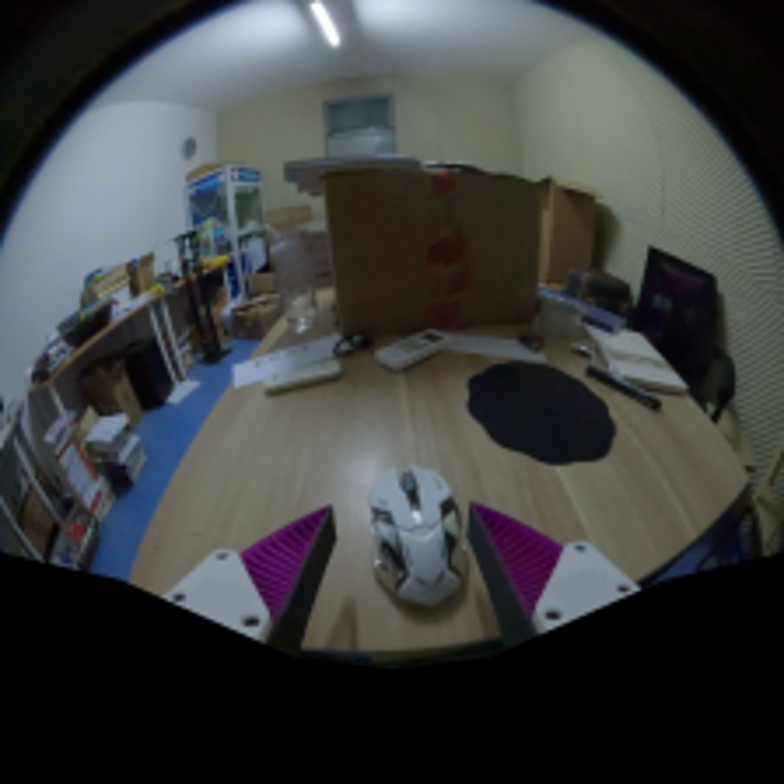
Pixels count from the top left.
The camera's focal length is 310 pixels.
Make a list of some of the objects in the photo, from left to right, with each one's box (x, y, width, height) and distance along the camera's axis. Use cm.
- white paper sheet: [231, 332, 109, 56], 49.8 cm
- cardboard box: [234, 301, 46, 39], 246.5 cm
- cardboard box: [248, 273, 28, 25], 283.5 cm
- white remote control: [262, 360, 81, 36], 44.4 cm
- cardboard box: [266, 206, 46, 28], 282.6 cm
- cardboard box: [322, 168, 217, 168], 49.0 cm
- white computer mouse: [368, 466, 101, 140], 18.1 cm
- white remote control: [374, 329, 74, 42], 46.7 cm
- white paper sheet: [444, 332, 102, 32], 53.7 cm
- black mouse pad: [469, 364, 147, 102], 35.2 cm
- cardboard box: [539, 178, 56, 109], 163.2 cm
- stack of paper: [584, 326, 102, 66], 44.9 cm

